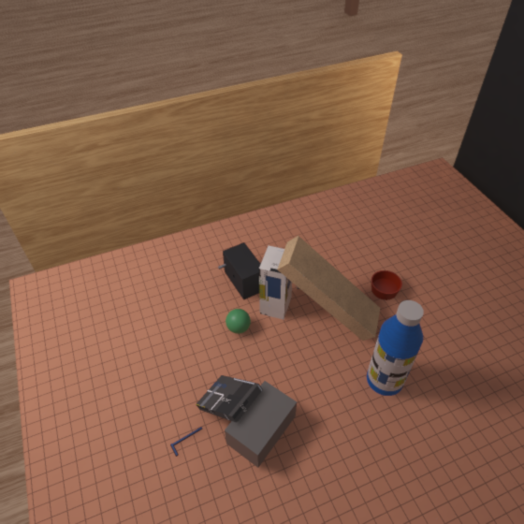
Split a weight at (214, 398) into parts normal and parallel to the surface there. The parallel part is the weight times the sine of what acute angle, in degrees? 37 deg.
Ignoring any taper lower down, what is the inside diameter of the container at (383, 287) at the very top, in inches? 1.9 in.
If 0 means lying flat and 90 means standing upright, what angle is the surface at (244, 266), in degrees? 0 deg.
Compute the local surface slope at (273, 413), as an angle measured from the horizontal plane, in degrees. 0 deg.
